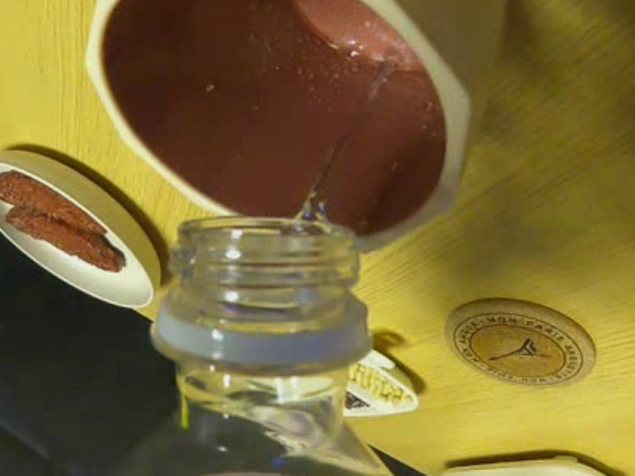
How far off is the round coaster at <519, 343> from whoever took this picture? 11 inches
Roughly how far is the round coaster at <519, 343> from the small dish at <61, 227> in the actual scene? 14 inches
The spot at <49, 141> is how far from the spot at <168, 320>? 13 inches
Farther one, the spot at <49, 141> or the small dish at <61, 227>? The small dish at <61, 227>
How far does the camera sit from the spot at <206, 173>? 5 inches
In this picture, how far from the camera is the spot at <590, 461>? 15 inches
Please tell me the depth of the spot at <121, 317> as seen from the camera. 26 inches
